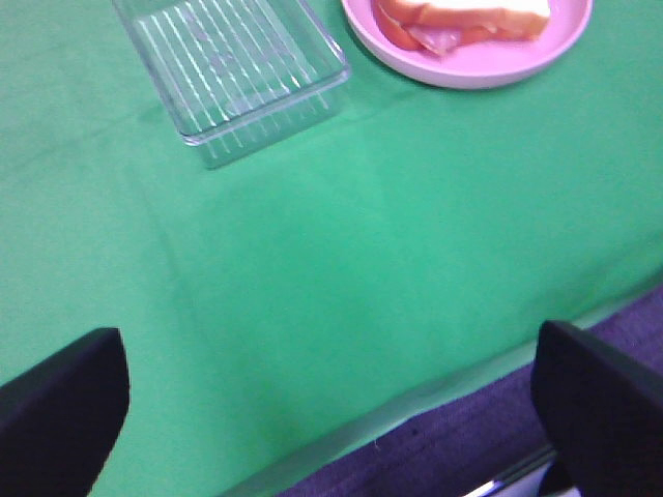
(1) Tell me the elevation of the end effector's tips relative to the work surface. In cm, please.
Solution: roughly 21.9 cm
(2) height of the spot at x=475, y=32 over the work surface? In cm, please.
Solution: roughly 2.5 cm
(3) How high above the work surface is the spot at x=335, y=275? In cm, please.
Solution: roughly 0.0 cm
